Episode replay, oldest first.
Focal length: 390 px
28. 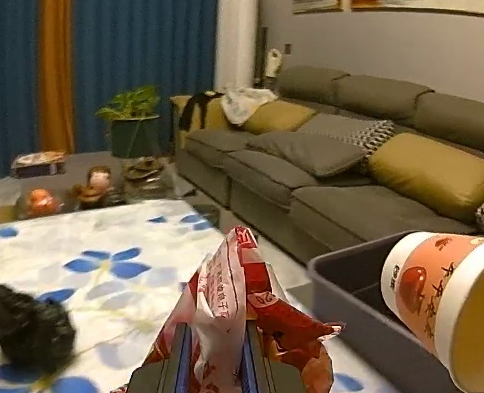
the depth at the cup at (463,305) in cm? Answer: 12.8
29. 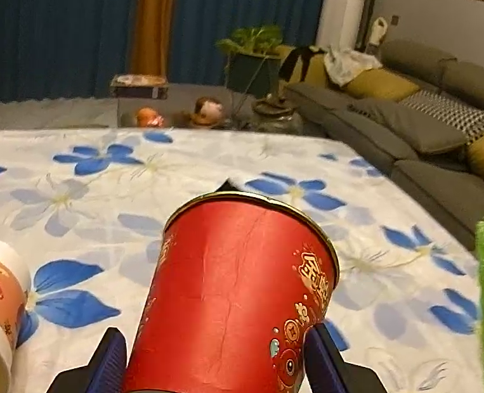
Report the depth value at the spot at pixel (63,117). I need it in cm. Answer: 248.4
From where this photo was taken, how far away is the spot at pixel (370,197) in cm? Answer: 47.1
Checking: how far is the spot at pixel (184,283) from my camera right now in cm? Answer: 12.0
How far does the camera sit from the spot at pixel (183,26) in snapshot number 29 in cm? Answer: 298.6
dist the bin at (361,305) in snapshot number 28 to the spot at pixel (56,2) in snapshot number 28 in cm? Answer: 330.3
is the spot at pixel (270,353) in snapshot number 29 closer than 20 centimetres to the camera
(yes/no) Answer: yes
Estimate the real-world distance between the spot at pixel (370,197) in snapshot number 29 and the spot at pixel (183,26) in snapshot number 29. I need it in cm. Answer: 296.0
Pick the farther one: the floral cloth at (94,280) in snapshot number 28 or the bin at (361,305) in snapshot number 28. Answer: floral cloth
